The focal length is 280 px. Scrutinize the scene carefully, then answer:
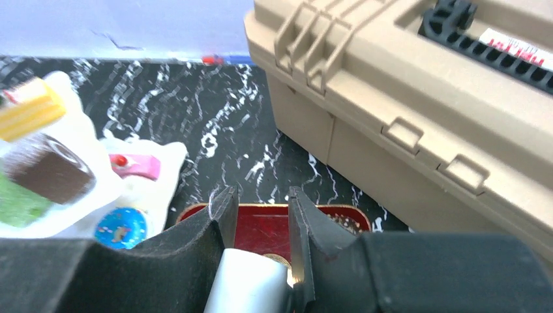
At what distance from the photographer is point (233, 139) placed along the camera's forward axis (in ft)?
1.44

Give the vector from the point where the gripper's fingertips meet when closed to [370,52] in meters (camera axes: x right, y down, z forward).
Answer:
(0.079, -0.099, 0.065)

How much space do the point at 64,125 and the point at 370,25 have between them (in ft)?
1.03

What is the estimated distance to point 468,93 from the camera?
0.602 ft

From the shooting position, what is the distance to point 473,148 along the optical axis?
0.19m

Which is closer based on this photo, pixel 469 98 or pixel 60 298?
pixel 60 298

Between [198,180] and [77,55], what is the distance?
40.5 centimetres

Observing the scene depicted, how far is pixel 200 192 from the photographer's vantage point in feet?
1.30

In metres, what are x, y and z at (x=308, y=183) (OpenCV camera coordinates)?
(0.044, 0.034, 0.395)

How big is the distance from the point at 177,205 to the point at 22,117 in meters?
0.19

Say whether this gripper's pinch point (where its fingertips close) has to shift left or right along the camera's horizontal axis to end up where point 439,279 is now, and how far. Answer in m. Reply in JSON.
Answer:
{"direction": "right", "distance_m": 0.026}

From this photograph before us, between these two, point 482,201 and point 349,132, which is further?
point 349,132

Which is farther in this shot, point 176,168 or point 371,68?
point 176,168

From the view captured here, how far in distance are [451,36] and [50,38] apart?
27.20 inches

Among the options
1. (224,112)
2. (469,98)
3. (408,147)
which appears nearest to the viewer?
(469,98)

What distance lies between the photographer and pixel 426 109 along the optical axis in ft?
0.67

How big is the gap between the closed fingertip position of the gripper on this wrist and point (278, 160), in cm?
26.8

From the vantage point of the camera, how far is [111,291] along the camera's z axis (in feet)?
0.10

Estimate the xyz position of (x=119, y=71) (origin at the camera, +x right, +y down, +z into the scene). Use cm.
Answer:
(-30.1, -16.7, 53.4)

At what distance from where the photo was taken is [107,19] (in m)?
0.52

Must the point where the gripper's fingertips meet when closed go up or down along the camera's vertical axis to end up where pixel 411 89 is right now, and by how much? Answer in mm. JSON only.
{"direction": "up", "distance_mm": 68}

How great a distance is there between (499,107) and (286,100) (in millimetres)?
219

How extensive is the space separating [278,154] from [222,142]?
0.298ft

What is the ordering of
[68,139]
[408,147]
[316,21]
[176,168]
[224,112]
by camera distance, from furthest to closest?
[224,112]
[176,168]
[68,139]
[316,21]
[408,147]

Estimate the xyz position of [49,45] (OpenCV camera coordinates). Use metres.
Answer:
(-0.459, -0.229, 0.565)

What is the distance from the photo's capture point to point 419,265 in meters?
0.03

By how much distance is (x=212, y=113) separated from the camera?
0.47 metres
